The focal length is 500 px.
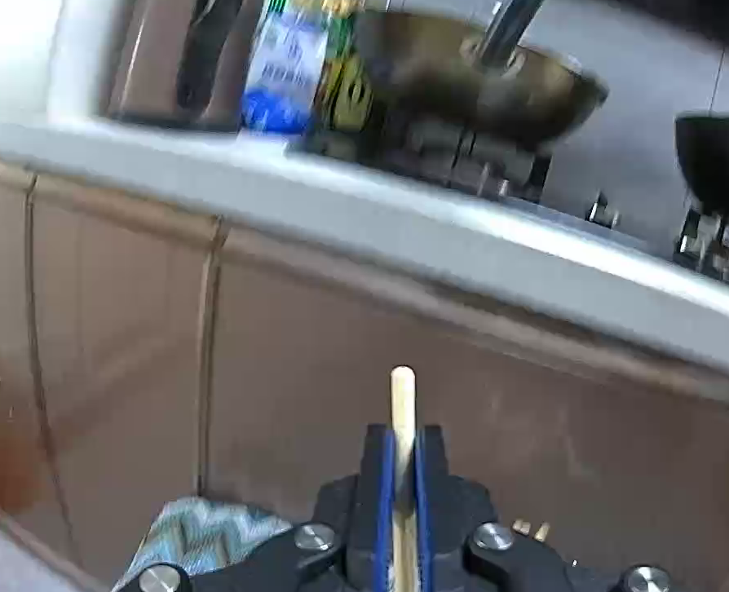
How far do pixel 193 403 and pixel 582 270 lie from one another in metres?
0.36

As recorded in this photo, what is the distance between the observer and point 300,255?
0.38 metres

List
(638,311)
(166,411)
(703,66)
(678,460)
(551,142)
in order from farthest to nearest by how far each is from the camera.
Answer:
(703,66)
(551,142)
(166,411)
(678,460)
(638,311)

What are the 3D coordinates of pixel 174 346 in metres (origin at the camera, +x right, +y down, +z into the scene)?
(-0.178, 0.046, 0.441)

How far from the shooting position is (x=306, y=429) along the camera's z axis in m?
0.43

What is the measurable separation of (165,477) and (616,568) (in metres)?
0.48

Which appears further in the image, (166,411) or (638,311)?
(166,411)

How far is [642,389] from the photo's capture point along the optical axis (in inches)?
13.06

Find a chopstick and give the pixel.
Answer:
[408, 540]

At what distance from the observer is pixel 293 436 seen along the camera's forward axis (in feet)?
1.42

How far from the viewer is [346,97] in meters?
0.80

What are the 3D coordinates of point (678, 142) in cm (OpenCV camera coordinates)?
(39.7, -20.1, 52.7)

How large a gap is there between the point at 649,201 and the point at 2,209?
1002 mm

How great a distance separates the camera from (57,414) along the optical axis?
53.8cm

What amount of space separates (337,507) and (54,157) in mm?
482

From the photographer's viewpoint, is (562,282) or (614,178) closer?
(562,282)

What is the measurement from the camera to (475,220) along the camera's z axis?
0.33 meters

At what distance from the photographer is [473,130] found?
0.56 meters
